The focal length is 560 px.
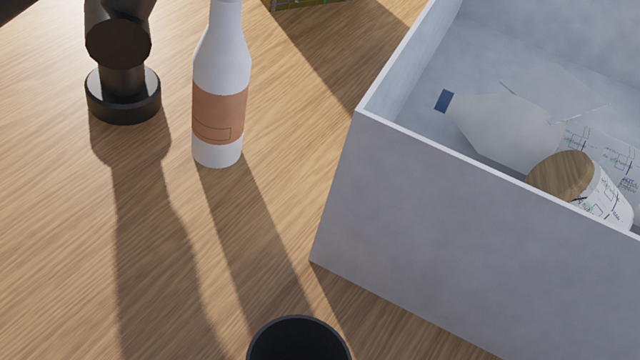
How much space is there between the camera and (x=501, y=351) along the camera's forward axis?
564 mm

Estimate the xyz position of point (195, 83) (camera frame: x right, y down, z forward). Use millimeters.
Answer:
(-129, -100, 583)

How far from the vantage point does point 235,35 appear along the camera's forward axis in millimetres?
545

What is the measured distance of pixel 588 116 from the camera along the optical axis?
86.4cm

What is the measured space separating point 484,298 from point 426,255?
2.71 inches

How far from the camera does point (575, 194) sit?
23.56 inches

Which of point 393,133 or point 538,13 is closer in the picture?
point 393,133

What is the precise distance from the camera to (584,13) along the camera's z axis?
0.897 metres

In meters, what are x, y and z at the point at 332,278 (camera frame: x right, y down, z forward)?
(0.013, 0.105, 0.596)

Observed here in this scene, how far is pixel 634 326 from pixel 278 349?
29.7 cm

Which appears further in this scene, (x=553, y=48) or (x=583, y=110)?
(x=553, y=48)

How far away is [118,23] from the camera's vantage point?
22.72 inches

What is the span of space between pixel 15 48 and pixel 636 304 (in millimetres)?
758

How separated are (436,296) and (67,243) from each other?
14.64 inches

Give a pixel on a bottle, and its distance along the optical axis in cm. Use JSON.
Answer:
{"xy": [534, 140], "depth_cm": 69.0}

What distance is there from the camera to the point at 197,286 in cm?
56.1

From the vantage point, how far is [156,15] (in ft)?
2.730
